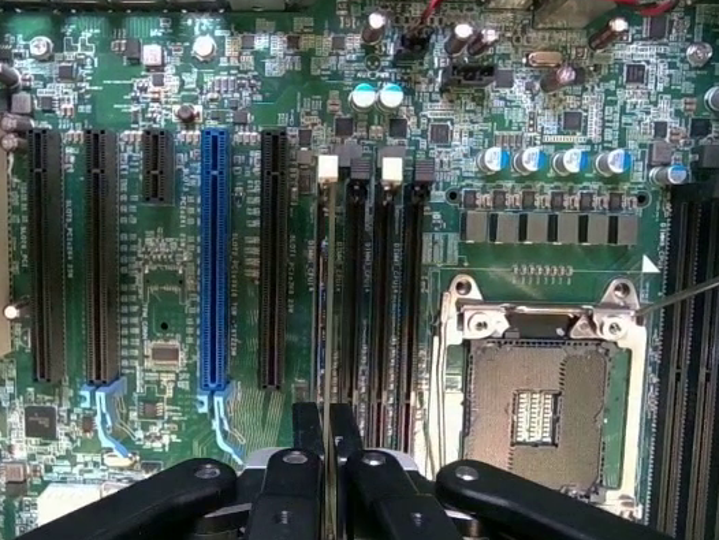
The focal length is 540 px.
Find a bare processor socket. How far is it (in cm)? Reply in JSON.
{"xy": [543, 405], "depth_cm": 19.3}
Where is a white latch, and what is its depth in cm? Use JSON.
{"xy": [326, 168], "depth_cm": 17.4}
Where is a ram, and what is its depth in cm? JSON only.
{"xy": [331, 316], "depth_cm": 19.0}
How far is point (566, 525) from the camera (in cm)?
8.6
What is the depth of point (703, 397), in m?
0.19
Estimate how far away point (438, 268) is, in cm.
19.2
